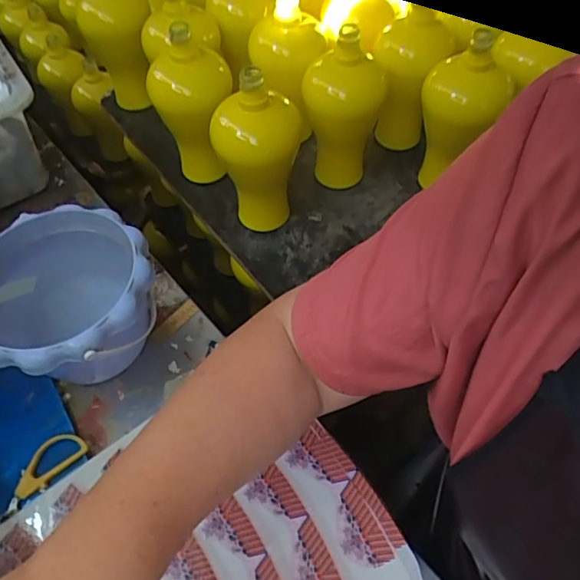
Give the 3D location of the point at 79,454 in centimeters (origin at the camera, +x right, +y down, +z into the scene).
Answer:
(-18.3, 14.3, 44.4)

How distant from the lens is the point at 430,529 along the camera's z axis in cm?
48.3

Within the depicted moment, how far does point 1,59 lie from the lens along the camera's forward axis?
0.555m

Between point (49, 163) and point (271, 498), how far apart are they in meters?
0.514

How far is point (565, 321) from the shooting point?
23.4 cm

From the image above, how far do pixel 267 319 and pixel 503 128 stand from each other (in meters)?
0.194

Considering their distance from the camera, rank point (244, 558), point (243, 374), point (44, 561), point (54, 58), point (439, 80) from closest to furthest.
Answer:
point (44, 561) → point (243, 374) → point (244, 558) → point (439, 80) → point (54, 58)

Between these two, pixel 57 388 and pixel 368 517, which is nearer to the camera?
pixel 368 517

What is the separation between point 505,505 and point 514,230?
152mm

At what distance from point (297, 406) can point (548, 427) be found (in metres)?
0.151

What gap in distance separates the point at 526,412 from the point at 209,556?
27.8cm

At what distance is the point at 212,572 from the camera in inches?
15.78

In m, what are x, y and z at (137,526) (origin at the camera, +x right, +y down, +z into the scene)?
(-0.078, 0.121, 0.262)

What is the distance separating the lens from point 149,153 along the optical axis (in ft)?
2.557

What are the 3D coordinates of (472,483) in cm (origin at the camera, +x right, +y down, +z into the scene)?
(11.0, 11.7, 30.7)

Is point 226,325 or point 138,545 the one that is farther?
point 226,325

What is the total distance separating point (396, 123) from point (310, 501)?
506 millimetres

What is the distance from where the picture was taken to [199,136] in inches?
25.80

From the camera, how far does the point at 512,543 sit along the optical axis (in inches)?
10.82

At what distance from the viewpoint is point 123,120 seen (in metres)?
0.833

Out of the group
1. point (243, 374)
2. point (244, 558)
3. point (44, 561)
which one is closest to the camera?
point (44, 561)

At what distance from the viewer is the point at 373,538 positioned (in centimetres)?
40.6
